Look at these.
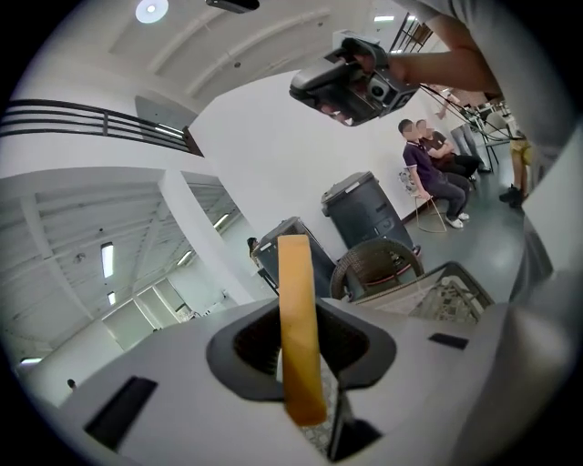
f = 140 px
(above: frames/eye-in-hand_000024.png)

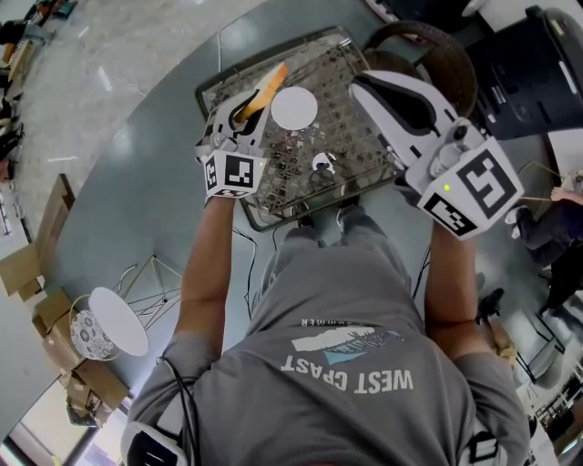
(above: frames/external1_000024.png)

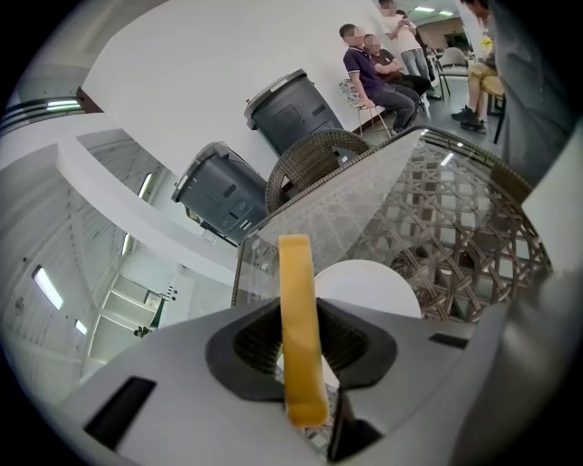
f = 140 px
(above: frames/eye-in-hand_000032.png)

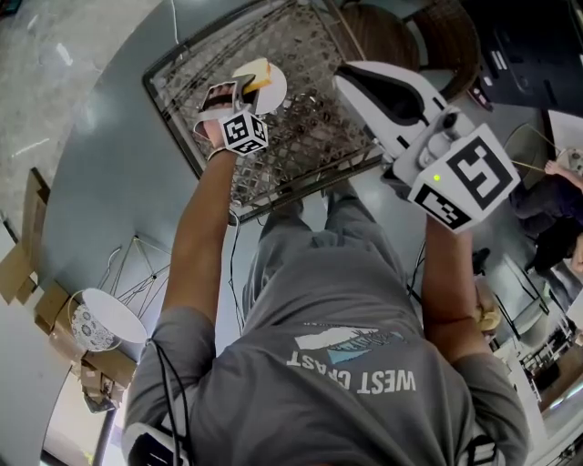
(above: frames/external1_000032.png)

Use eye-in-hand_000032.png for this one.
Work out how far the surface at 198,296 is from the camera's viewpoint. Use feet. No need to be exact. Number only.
9

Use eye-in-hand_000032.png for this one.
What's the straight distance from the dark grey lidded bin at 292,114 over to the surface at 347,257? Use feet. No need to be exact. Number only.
3

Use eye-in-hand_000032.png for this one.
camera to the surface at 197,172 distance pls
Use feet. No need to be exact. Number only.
3

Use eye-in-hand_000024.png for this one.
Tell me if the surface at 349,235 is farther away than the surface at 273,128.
No

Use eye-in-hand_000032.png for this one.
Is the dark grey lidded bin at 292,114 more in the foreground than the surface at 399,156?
No

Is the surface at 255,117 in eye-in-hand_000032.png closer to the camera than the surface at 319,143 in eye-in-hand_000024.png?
Yes

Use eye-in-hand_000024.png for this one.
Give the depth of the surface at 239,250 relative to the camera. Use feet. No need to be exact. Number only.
17

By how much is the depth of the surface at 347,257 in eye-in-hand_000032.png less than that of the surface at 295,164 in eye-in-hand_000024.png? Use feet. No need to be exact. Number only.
5

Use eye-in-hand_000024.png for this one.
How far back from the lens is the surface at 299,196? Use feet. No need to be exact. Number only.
6

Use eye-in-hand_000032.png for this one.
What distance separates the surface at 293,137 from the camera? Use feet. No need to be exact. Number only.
3

